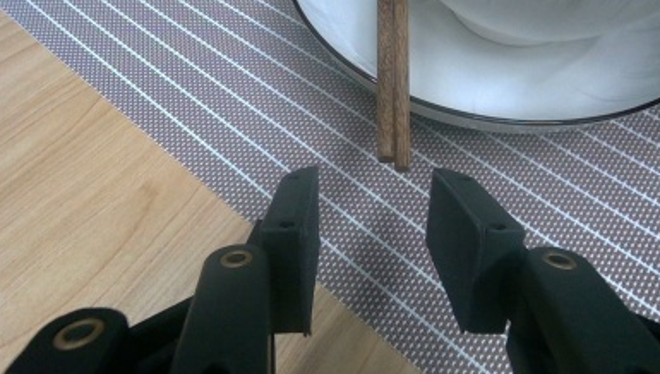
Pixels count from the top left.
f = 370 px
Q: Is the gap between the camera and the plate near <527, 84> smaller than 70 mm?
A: no
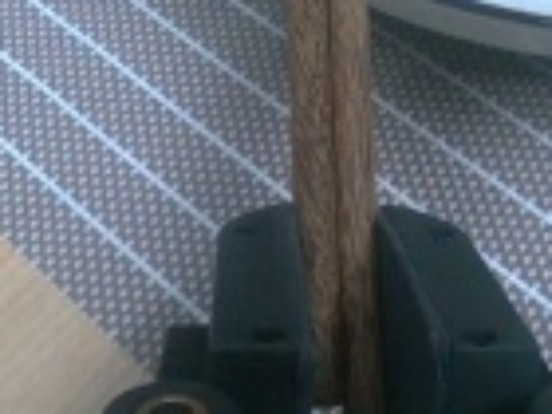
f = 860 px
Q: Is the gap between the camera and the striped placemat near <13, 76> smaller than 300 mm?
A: yes
